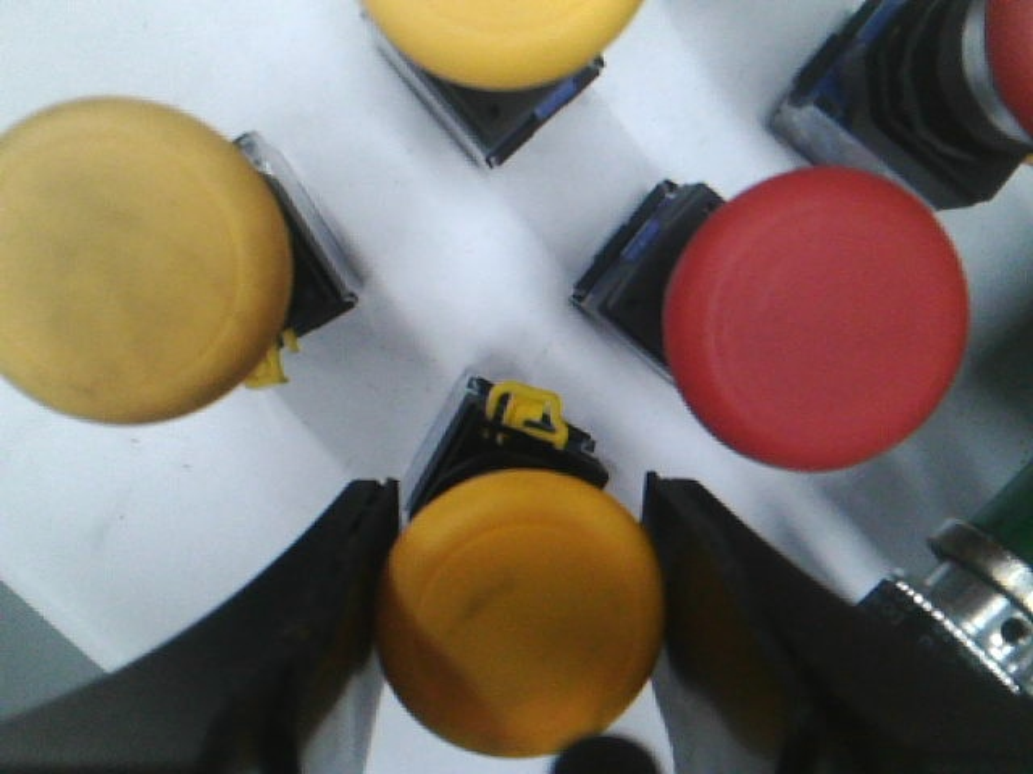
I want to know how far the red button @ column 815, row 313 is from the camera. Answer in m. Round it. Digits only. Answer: 0.10
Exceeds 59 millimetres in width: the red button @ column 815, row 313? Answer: no
